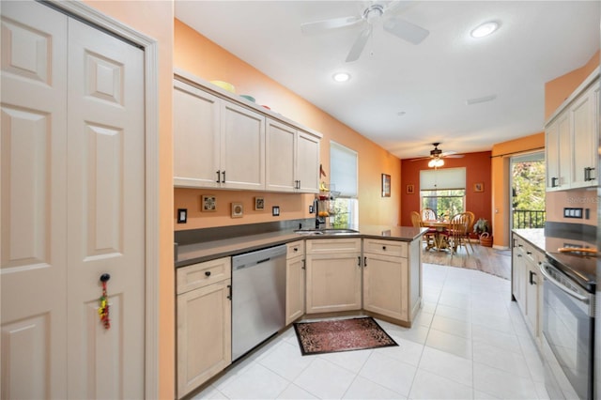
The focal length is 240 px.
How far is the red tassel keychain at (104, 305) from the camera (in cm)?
106.5
